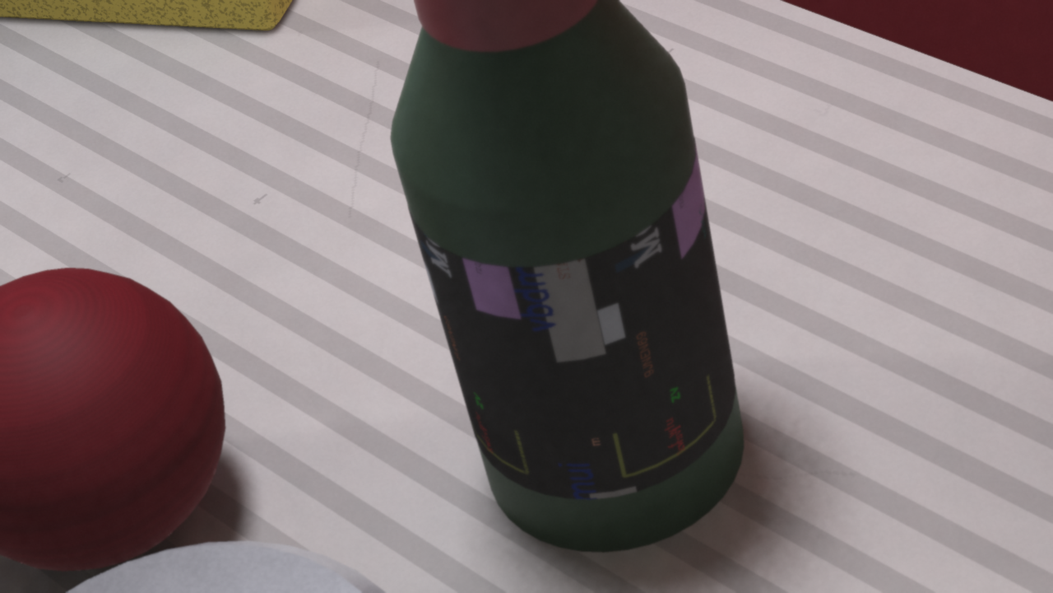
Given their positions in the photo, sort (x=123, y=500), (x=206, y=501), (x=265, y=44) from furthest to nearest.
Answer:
(x=265, y=44)
(x=206, y=501)
(x=123, y=500)

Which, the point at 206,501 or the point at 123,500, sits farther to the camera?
the point at 206,501

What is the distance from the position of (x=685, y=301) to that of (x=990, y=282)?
90 millimetres

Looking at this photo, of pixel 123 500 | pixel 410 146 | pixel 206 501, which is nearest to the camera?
pixel 410 146

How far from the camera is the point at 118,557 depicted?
0.397m

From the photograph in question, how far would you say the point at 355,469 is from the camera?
1.388ft

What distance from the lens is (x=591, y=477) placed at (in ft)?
1.253

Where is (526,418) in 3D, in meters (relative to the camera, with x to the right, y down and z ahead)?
(0.000, 0.021, 0.375)

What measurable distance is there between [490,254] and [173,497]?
0.281 feet

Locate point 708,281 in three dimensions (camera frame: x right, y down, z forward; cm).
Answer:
(3.1, -0.3, 37.3)

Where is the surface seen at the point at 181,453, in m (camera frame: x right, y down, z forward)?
(-0.062, 0.028, 0.390)

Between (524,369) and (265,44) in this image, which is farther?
(265,44)

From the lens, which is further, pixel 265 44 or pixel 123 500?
pixel 265 44

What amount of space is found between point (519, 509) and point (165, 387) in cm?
6.8

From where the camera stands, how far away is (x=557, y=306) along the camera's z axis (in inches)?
13.92

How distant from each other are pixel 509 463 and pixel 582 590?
0.027m

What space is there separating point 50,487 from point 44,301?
0.111 feet

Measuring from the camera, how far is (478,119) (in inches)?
13.26

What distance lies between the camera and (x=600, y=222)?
1.126 feet

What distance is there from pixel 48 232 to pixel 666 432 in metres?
0.182

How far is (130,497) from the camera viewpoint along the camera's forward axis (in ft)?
1.265

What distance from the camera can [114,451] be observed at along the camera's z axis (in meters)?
0.381

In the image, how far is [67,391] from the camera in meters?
0.379
